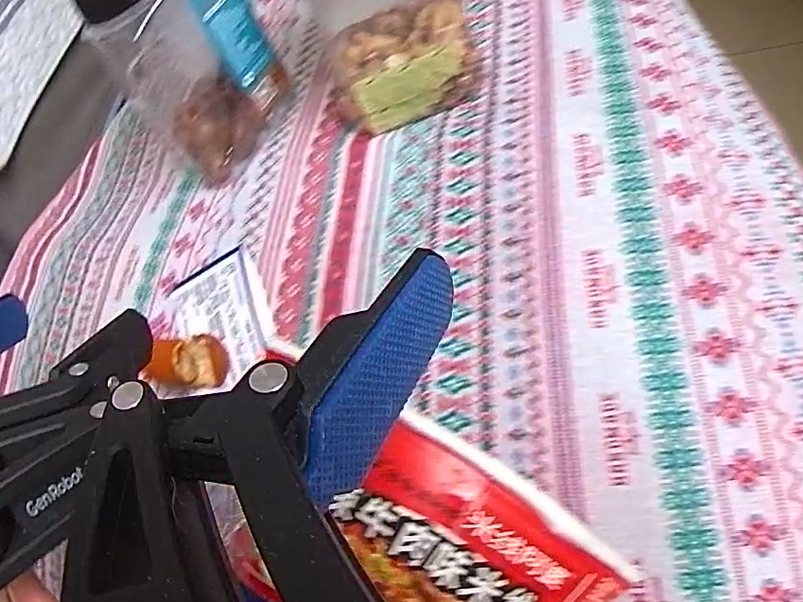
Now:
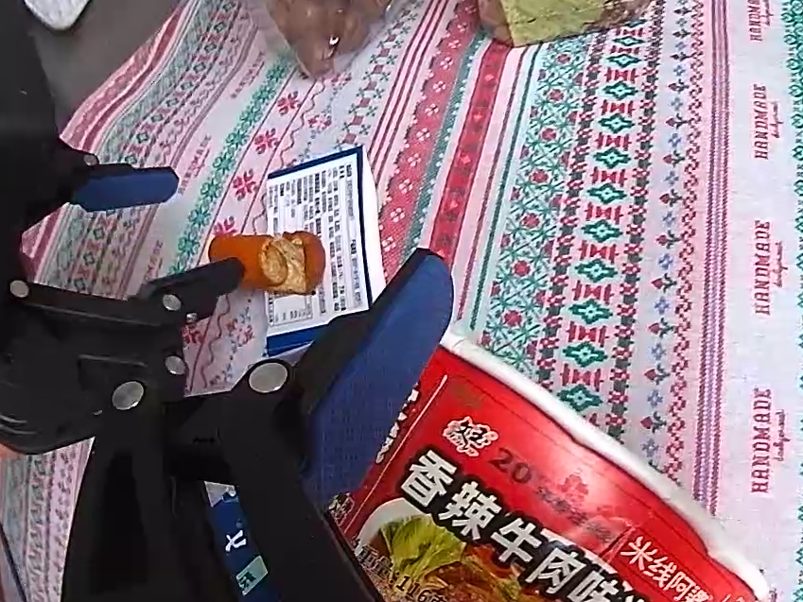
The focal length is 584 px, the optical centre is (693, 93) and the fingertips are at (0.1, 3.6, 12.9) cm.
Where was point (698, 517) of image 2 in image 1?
[555, 509]
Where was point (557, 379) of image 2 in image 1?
[433, 408]
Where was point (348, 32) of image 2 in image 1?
[239, 142]
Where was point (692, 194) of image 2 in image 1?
[529, 235]
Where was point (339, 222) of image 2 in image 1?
[234, 310]
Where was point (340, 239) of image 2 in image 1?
[237, 323]
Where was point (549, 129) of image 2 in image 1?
[407, 201]
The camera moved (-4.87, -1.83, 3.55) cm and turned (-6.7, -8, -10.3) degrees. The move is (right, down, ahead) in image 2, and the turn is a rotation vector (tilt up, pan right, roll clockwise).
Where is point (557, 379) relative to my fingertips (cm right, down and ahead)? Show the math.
In image 1: (433, 408)
Lens distortion: too large to triangulate
Depth by eye ≈ 19.8 cm
Right of the camera ≈ -5.2 cm
Down from the camera ≈ 10.9 cm
Offset = (right, down, depth) - fingertips = (-5.2, 10.9, 19.8) - (0.1, 3.6, 12.9) = (-5.3, 7.3, 6.9) cm
Is that point where the fingertips would close? no
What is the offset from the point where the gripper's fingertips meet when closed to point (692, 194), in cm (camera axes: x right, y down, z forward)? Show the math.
In image 1: (529, 235)
Lens distortion: too large to triangulate
Depth by eye ≈ 24.8 cm
Right of the camera = (x - centre x) × depth / focal length = (692 - 693) × 24.8 / 584 = 0.0 cm
Down from the camera = (y - centre y) × depth / focal length = (194 - 93) × 24.8 / 584 = 4.3 cm
Offset = (right, down, depth) - fingertips = (0.0, 4.3, 24.8) - (0.1, 3.6, 12.9) = (-0.1, 0.7, 11.9) cm
Is that point where the fingertips would close? no
